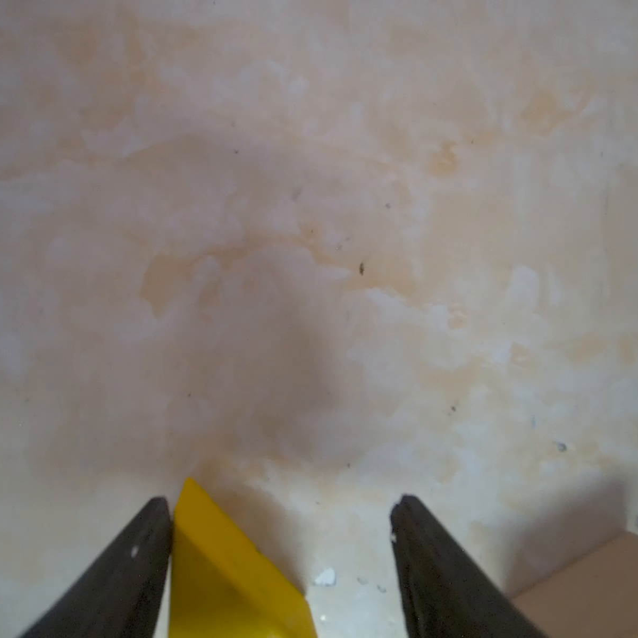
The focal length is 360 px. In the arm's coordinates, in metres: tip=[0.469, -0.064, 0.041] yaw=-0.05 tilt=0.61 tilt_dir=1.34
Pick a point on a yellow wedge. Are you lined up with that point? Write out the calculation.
Yellow wedge: pixel (234, 596)
Spot straight below the gripper: (271, 483)
Offset right in the image ≈ -0.012 m
Offset up in the image ≈ -0.017 m
Image right, in the arm's axes = (cos(yaw), sin(yaw)) = (cos(-0.05), sin(-0.05)) = (0.999, -0.050)
Image up, in the arm's axes = (-sin(yaw), cos(yaw)) = (0.050, 0.999)
Move = offset right × image right + offset up × image up = -0.012 × (0.999, -0.050) + (-0.017) × (0.050, 0.999) = (-0.013, -0.016) m
Goal = tip + move = (0.469, -0.064) + (-0.013, -0.016) = (0.456, -0.080) m
Distance to move = √((-0.013)² + (-0.016)²) = 0.021 m
Lined up (within 0.02 m)? 0.021 ≥ 0.02, so no
